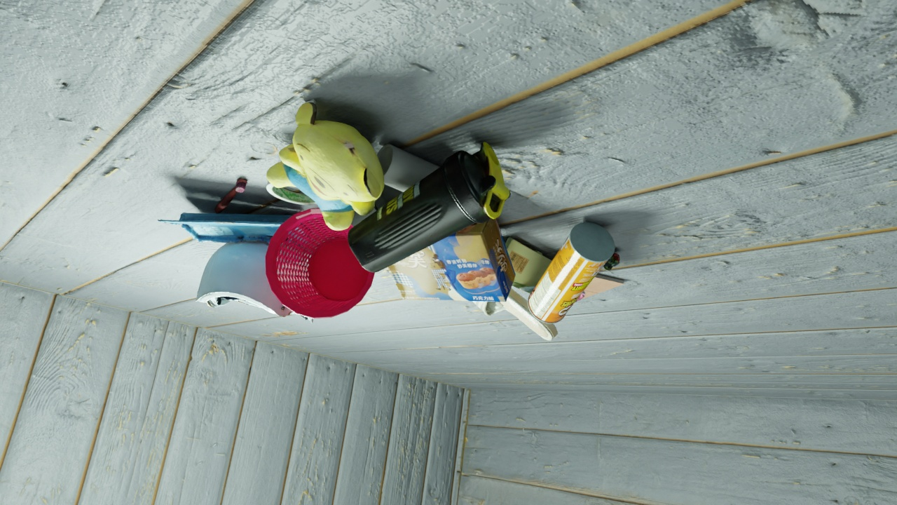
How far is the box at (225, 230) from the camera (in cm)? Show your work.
Opposite edges: (160, 220), (285, 220)
True size across the line of sight ~ 22.9 cm
Size in the image = 285 - 160 = 125 px
Focal length ~ 640 px
Depth = focal length * true size / size in the image = 640 * 22.9 / 125 = 117.2 cm
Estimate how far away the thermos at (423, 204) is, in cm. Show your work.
Opposite edges: (348, 242), (502, 174)
True size across the line of sight ~ 22.1 cm
Size in the image = sqrt((502 - 348)**2 + (242 - 174)**2) = 168 px
Depth = focal length * true size / size in the image = 640 * 22.1 / 168 = 84.2 cm
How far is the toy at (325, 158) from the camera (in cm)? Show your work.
Opposite edges: (279, 150), (375, 205)
True size across the line of sight ~ 14.4 cm
Size in the image = sqrt((375 - 279)**2 + (205 - 150)**2) = 111 px
Depth = focal length * true size / size in the image = 640 * 14.4 / 111 = 83.0 cm
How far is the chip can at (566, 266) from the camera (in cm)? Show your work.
Opposite edges: (602, 226), (535, 316)
True size across the line of sight ~ 19.2 cm
Size in the image = sqrt((602 - 535)**2 + (316 - 226)**2) = 112 px
Depth = focal length * true size / size in the image = 640 * 19.2 / 112 = 109.7 cm
